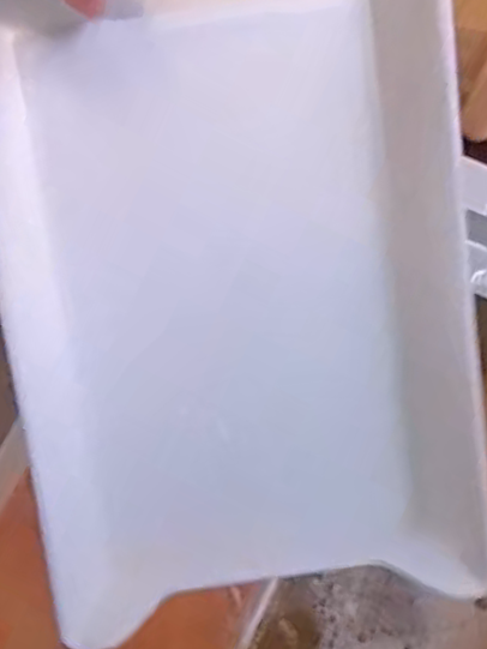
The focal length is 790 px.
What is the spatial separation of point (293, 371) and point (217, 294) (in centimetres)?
6.2

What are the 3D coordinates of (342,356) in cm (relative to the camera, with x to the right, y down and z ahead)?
(5.6, 1.9, 45.2)

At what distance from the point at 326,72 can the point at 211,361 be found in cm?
16.9

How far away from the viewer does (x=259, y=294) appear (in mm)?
451

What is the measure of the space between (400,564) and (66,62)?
12.72 inches

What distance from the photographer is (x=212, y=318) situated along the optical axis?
45.2 cm

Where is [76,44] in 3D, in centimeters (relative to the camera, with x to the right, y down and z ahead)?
(-8.6, -14.3, 40.7)

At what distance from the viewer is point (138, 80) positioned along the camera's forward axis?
1.373 ft

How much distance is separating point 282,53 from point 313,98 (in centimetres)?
2.9

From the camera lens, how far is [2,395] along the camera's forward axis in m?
0.65

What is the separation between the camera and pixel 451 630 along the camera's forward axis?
592 millimetres

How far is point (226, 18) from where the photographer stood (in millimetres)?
412

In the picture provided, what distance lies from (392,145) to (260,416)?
16.5cm

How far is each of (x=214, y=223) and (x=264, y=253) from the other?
1.30 inches

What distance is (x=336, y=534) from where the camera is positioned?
1.461 feet

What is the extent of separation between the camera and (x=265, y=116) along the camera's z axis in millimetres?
430

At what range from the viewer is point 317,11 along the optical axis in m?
0.41

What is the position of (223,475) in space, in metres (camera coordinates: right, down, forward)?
(-0.012, 0.087, 0.449)
